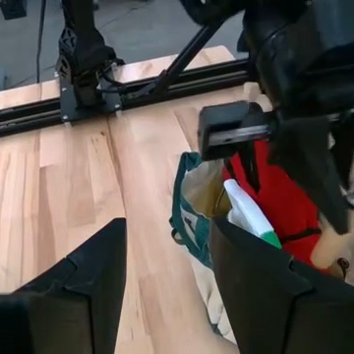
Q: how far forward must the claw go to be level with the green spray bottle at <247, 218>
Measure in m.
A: 0.160 m
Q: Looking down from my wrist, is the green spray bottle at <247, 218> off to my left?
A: no
